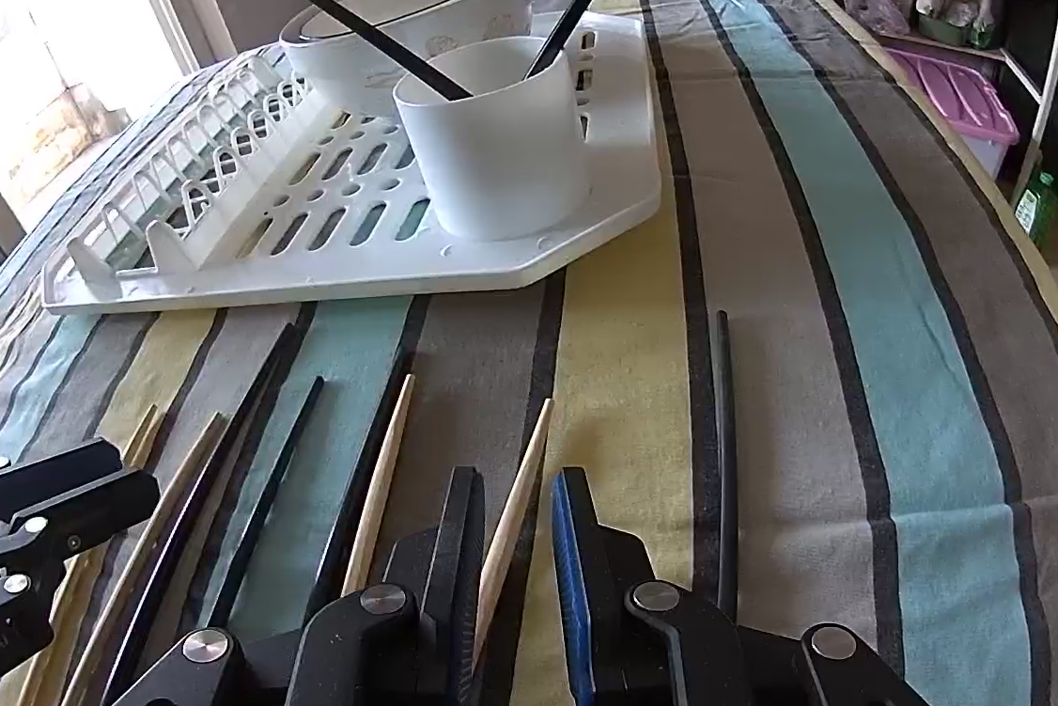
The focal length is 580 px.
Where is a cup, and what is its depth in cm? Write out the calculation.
Location: (498, 153)
Edges: (419, 165), (577, 114)
Apparent span = √((577 − 419)² + (165 − 114)²) = 166 px
Physical span ≈ 6.0 cm
Depth = focal length × physical span / apparent span = 580 × 6.0 / 166 = 21.0 cm
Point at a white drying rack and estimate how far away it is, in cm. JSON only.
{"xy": [269, 196], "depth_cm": 29.7}
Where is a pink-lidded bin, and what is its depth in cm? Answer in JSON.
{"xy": [963, 94], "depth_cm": 92.3}
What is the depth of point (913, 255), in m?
0.19
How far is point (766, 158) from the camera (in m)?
0.25
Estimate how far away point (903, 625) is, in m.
0.11
